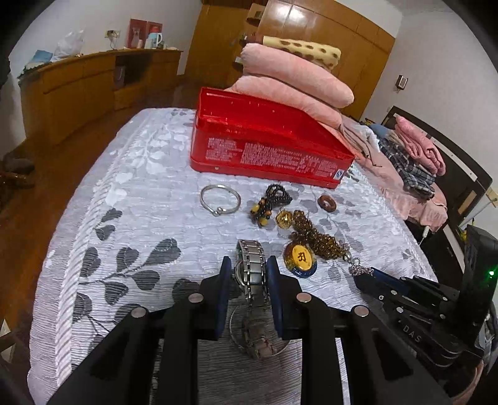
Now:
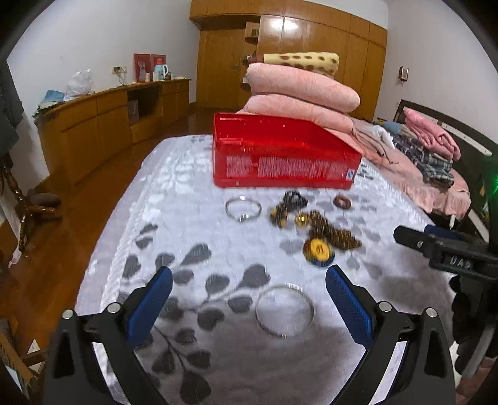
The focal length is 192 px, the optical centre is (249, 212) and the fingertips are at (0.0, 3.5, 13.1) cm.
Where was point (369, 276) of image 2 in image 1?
[349, 291]
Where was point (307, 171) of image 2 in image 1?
[294, 164]
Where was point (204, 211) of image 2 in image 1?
[175, 198]
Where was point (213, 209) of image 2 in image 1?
[186, 197]
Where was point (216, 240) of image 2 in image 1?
[186, 236]
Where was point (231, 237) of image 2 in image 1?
[203, 232]
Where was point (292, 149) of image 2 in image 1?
[281, 138]
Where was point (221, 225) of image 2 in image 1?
[193, 216]
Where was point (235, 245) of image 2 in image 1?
[208, 243]
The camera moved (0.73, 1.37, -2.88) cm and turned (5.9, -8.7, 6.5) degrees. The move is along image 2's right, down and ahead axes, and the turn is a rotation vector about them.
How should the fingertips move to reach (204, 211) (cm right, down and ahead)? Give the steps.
Match in image 1: (175, 198)
Lens distortion: small
Corrected for the turn = (175, 198) rotated by (-5.9, 8.7, -6.5) degrees = (207, 224)
Parallax in y = 224 - 211 = 13 px
Pixels from centre = 224 - 212 = 12 px
Depth = (focal length · move down - pixels from centre · move ahead) / parallax = (192 · 1.37 - 12 · (-2.88)) / 13 = (263.04 - (-34.56)) / 13 = 297.6 / 13 = 22.9 cm
Right of the camera = (x - centre x) · depth / focal length = (204 - 249) · 22.9 / 192 = -5.4 cm
Down from the camera = (y - centre y) · depth / focal length = (211 - 212) · 22.9 / 192 = -0.1 cm
Offset = (right, down, depth) - fingertips = (-5.4, -0.1, 22.9) - (0.0, 3.5, 13.1) = (-5.4, -3.6, 9.8) cm
Would the fingertips close on that exact spot? no
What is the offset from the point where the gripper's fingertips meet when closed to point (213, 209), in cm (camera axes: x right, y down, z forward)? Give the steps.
Match in image 1: (186, 197)
Lens distortion: small
Corrected for the turn = (186, 197) rotated by (-5.9, 8.7, -6.5) degrees = (217, 222)
Parallax in y = 222 - 209 = 13 px
Pixels from centre = 222 - 212 = 10 px
Depth = (focal length · move down - pixels from centre · move ahead) / parallax = (192 · 1.37 - 10 · (-2.88)) / 13 = (263.04 - (-28.8)) / 13 = 291.84 / 13 = 22.4 cm
Right of the camera = (x - centre x) · depth / focal length = (213 - 249) · 22.4 / 192 = -4.2 cm
Down from the camera = (y - centre y) · depth / focal length = (209 - 212) · 22.4 / 192 = -0.3 cm
Offset = (right, down, depth) - fingertips = (-4.2, -0.3, 22.4) - (0.0, 3.5, 13.1) = (-4.2, -3.8, 9.3) cm
Would the fingertips close on that exact spot? no
